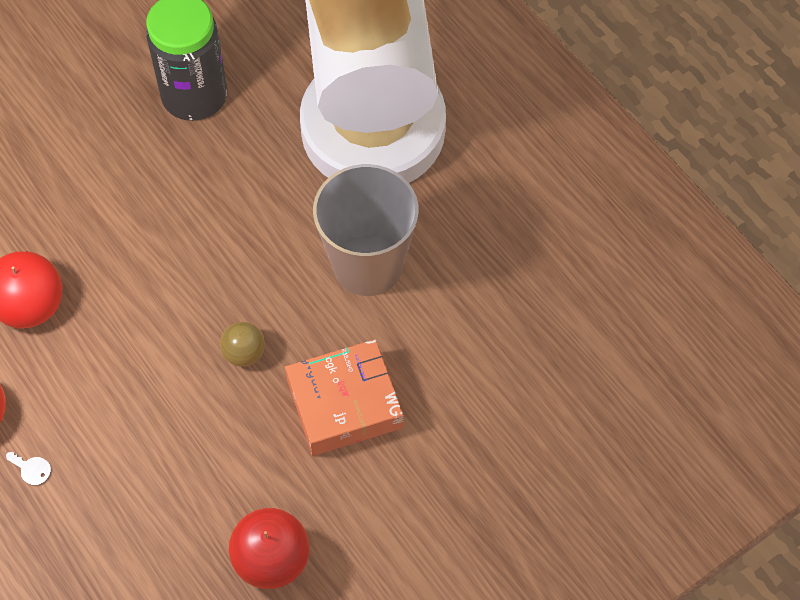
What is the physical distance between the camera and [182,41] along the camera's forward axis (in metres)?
1.50

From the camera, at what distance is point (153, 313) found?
59.57 inches

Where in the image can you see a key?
[31, 469]

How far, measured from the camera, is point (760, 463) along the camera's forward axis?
144.8 centimetres

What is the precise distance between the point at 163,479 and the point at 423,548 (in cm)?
23.3

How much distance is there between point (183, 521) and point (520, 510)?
0.948 feet

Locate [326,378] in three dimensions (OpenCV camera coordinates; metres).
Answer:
(-0.064, 0.068, 1.450)

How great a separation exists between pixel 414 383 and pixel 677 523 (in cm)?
26.0

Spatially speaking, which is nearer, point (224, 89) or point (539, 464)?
point (539, 464)

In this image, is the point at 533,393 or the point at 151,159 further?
the point at 151,159

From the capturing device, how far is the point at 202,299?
151.9 centimetres

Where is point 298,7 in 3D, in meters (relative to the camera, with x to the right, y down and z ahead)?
(-0.101, -0.292, 1.665)

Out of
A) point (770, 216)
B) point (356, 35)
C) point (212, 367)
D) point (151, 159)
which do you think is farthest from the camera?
point (770, 216)

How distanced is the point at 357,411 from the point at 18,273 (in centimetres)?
32.2

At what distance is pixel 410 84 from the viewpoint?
1434 millimetres

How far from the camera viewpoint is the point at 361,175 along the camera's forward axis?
147.1 centimetres

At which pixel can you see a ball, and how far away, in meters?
(242, 344), 1.457 meters

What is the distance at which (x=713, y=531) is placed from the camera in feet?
4.66

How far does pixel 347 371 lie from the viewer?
4.768 feet
